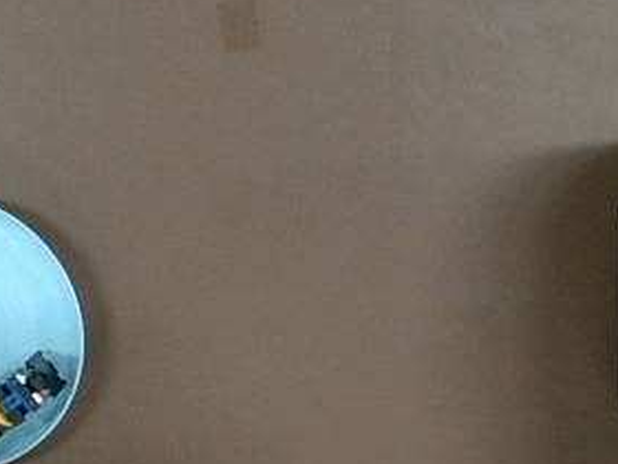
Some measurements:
distance from camera to point x=162, y=199?

0.549 m.

What distance separates point x=131, y=175 from the camera?

0.548 m.

Depth to point x=570, y=204, please.

0.553 m.

How far is point x=427, y=82 from where the picture was taken?

0.547 m.

From where this photo was taken, how far away is point x=175, y=67?

0.544 m.

